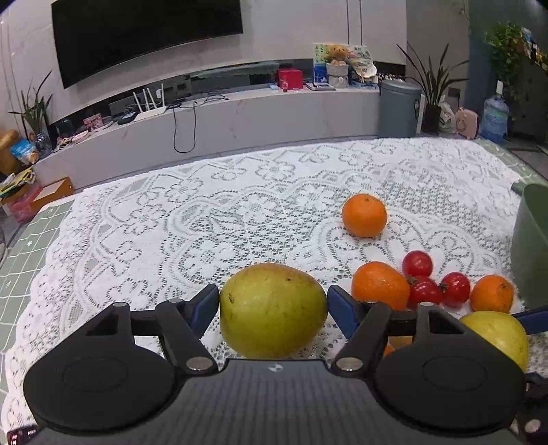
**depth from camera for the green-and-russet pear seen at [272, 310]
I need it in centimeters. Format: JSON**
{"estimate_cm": 12.6}

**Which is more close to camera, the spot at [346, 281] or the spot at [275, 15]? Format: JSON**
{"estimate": "spot at [346, 281]"}

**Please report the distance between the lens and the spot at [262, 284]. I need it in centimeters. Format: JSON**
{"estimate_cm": 13.4}

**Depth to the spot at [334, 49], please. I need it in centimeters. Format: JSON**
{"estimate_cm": 129.3}

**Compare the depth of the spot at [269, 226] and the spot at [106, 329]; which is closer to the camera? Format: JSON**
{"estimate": "spot at [106, 329]"}

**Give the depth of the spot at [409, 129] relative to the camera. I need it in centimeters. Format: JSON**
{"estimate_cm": 126.3}

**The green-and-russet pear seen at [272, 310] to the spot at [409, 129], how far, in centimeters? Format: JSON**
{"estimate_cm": 151.6}

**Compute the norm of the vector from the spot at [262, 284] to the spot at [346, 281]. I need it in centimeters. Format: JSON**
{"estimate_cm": 10.9}

